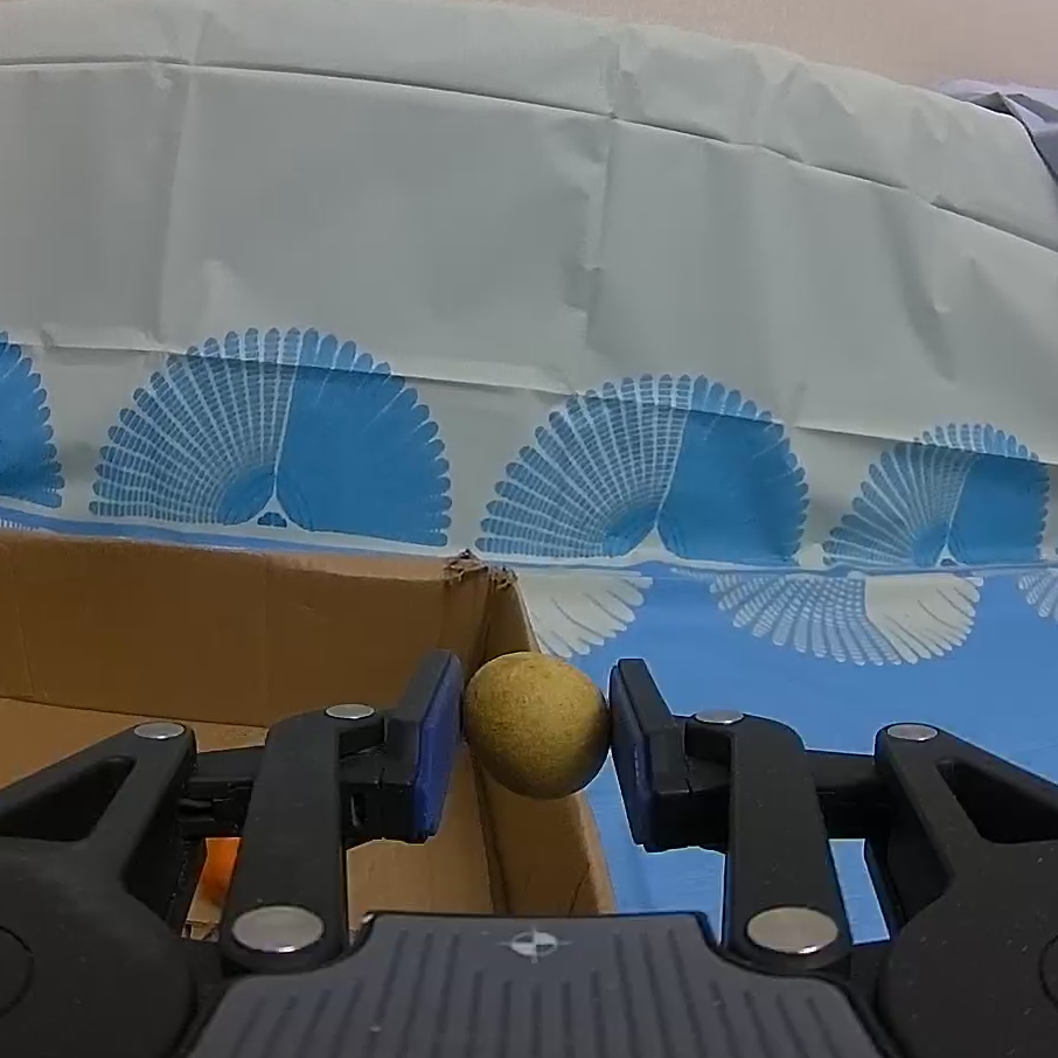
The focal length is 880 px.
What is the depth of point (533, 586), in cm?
65.0
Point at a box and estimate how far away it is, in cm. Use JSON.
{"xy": [9, 649], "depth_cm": 39.2}
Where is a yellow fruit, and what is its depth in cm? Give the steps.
Position in the image: (535, 723)
Endpoints: (513, 789), (557, 658)
Span in the image = sqrt((557 - 513)^2 + (789 - 658)^2) = 138 px
True span: about 2.1 cm
Depth = focal length * true span / span in the image = 880 * 2.1 / 138 = 13.4 cm
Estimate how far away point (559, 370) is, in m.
0.665
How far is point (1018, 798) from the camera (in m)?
0.074
